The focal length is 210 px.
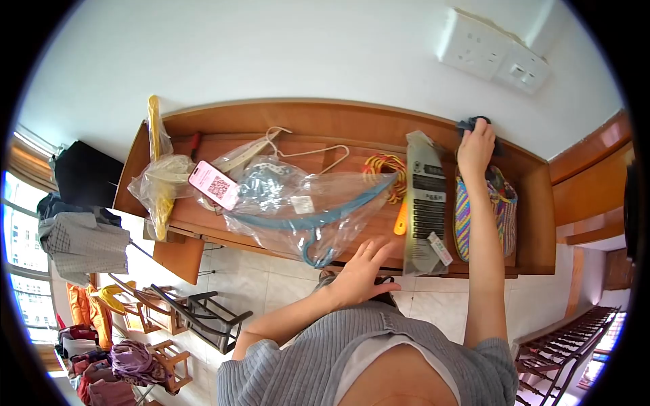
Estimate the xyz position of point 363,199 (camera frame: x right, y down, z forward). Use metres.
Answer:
(0.076, -0.025, 0.395)

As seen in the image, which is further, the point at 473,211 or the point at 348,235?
the point at 348,235

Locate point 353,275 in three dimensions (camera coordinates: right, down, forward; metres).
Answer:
(0.048, 0.103, 0.328)

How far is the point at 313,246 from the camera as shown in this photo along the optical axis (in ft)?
1.434

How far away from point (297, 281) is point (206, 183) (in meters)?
1.226

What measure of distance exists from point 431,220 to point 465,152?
0.532 feet

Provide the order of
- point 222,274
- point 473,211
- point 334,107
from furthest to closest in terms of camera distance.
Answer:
1. point 222,274
2. point 334,107
3. point 473,211

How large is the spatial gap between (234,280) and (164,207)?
117.3cm

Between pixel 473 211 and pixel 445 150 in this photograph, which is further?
pixel 445 150

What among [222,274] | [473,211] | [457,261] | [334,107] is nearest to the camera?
[473,211]

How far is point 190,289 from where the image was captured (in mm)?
1501

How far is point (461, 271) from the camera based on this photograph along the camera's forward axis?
1.291 feet

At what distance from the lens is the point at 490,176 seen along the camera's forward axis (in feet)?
1.239

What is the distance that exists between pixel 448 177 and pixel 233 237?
1.789 ft

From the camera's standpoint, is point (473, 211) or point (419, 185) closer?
point (473, 211)

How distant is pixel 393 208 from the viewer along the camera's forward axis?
0.447m

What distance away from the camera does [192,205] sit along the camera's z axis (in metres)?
0.488

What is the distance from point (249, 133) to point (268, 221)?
0.920 ft

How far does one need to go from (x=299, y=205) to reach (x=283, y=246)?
97mm

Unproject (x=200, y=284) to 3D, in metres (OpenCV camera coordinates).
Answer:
(-1.047, 0.610, 1.451)

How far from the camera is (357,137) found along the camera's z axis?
46.4 centimetres

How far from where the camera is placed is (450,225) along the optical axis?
427 mm

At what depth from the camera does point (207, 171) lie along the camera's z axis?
44.8 cm
